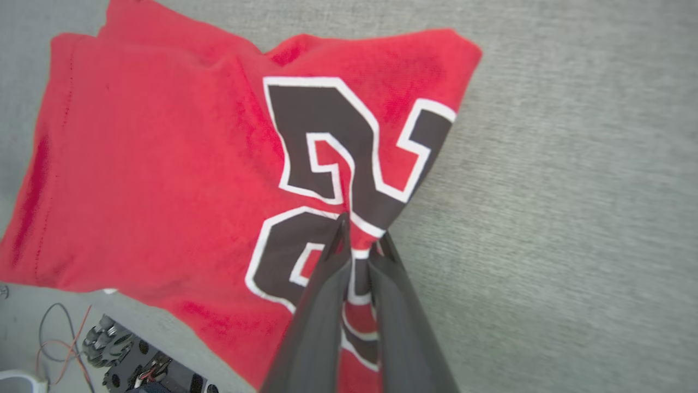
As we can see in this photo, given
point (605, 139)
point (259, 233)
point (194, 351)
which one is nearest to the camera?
point (605, 139)

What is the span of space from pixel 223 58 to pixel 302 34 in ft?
0.153

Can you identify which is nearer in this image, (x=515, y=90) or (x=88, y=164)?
(x=515, y=90)

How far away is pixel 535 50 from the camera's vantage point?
0.103 meters

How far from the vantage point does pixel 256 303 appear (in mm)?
136

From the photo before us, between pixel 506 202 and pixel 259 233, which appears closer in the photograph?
pixel 506 202

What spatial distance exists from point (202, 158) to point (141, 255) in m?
0.073

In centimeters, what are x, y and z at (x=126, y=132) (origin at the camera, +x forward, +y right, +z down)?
(16.4, -13.9, -4.0)

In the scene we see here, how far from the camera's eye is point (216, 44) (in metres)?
0.141

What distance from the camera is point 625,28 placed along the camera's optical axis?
0.310ft

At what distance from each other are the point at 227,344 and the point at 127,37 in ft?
0.644

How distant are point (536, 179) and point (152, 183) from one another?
0.649 feet

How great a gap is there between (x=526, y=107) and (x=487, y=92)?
0.052 ft

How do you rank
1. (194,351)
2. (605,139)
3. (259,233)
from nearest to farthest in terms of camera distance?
(605,139) → (259,233) → (194,351)

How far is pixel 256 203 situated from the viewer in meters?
0.137

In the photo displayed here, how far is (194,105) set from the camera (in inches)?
5.61

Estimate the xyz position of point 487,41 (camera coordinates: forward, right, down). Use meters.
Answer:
(0.108, 0.057, -0.063)

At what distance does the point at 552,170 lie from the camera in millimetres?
101

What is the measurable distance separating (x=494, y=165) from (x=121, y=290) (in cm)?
22.6

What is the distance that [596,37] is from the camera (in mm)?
97

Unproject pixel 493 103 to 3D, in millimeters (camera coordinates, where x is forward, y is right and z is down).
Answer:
(107, 58, -37)

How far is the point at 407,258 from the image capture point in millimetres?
118

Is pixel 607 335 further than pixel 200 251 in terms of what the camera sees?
No
